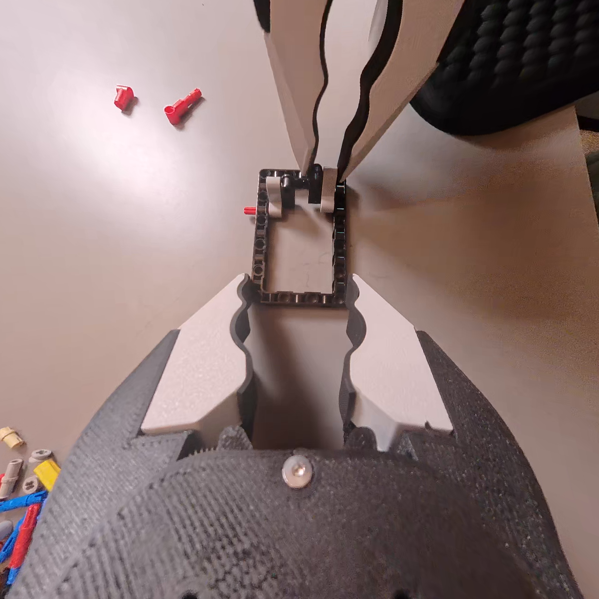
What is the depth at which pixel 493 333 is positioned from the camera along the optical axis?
0.490 feet

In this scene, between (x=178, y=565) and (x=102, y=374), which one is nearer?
(x=178, y=565)

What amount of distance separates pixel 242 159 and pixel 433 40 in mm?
121

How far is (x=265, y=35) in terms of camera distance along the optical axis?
9.1 cm

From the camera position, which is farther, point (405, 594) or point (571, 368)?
point (571, 368)

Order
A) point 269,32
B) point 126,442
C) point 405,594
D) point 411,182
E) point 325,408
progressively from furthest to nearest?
point 411,182, point 325,408, point 269,32, point 126,442, point 405,594

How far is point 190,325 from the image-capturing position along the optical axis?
9.4cm

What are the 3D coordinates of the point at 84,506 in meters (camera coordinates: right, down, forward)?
(-0.041, 0.040, 0.048)

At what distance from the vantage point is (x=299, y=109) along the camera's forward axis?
0.360 ft

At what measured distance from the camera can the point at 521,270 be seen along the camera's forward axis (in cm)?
15.8

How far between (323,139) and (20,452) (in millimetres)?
259

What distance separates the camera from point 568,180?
0.171 m

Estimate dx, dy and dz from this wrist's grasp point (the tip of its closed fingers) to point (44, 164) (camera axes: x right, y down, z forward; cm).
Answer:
(-17.5, -7.8, 2.0)

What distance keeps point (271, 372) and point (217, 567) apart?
0.346ft

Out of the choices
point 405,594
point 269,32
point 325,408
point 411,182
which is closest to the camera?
point 405,594

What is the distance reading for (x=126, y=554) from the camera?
40mm

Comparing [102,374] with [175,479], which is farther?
[102,374]

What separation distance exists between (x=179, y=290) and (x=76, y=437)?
0.094m

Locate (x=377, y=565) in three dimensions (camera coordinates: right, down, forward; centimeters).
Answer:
(1.2, 4.2, 3.9)

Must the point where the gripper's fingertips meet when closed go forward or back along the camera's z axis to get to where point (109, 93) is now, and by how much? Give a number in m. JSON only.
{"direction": "forward", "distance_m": 0.033}

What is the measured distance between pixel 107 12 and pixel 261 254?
0.248 m

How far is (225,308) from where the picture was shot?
0.103 meters

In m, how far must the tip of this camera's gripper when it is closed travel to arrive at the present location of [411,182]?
0.102

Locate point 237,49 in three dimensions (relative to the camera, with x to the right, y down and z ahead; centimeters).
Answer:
(-4.8, -19.4, 19.5)

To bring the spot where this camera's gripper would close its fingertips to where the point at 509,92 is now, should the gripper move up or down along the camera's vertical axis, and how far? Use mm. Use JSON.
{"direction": "up", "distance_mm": 121}

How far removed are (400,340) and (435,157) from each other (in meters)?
0.154

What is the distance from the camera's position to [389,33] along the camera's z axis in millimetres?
95
